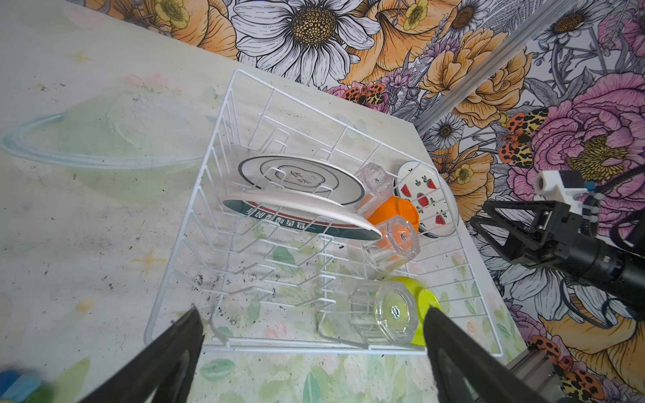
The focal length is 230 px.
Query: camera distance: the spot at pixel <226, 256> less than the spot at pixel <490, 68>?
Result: yep
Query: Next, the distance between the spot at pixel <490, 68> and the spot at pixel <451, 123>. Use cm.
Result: 18.0
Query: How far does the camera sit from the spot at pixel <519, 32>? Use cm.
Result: 64.4
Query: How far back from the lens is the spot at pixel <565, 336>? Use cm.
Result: 56.3
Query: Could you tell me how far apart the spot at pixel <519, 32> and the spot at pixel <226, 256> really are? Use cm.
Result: 93.4
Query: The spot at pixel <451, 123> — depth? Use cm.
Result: 82.4
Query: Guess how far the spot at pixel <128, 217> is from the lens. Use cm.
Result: 28.2
